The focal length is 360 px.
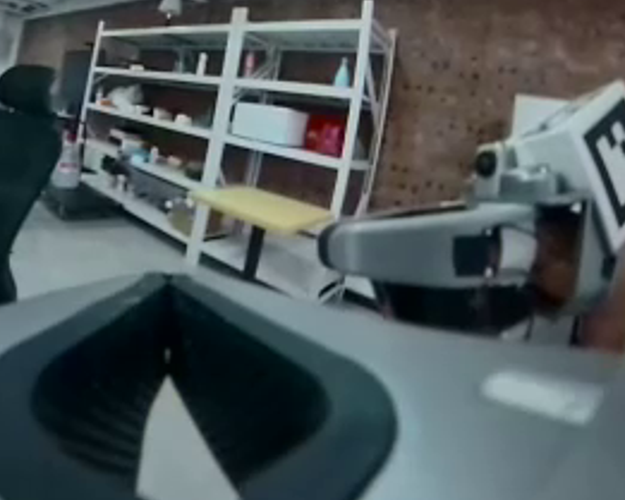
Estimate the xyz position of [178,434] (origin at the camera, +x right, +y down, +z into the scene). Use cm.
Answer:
(-41.7, 69.1, 129.9)

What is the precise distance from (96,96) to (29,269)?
2.317m

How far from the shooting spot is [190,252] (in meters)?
2.659

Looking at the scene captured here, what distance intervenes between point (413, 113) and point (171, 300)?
2.666m

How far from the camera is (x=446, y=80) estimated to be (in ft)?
7.793

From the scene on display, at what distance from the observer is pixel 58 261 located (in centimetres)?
193.8

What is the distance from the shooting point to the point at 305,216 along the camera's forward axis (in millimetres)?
1956

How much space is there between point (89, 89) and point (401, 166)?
3067 millimetres

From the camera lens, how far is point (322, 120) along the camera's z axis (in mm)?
2417

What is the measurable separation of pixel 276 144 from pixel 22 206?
1.736m

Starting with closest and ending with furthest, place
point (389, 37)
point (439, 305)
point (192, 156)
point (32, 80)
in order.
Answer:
point (439, 305)
point (32, 80)
point (389, 37)
point (192, 156)

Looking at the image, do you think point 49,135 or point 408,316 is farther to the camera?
point 49,135

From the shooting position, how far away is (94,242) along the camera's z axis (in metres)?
2.380

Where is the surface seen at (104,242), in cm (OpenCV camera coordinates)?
(-148.8, 3.6, 243.6)

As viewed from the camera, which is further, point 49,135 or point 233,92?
point 233,92

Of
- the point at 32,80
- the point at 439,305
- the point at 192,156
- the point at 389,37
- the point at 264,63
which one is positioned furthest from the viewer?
the point at 192,156

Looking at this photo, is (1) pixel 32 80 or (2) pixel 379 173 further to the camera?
(2) pixel 379 173

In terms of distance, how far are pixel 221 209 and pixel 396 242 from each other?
1.675 meters

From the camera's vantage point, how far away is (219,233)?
3031mm

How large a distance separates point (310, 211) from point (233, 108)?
3.665ft

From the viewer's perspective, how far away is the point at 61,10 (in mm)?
3402

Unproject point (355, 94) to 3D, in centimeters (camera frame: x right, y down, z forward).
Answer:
(28.2, -83.2, 198.3)

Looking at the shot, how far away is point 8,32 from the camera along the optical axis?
334.0 cm
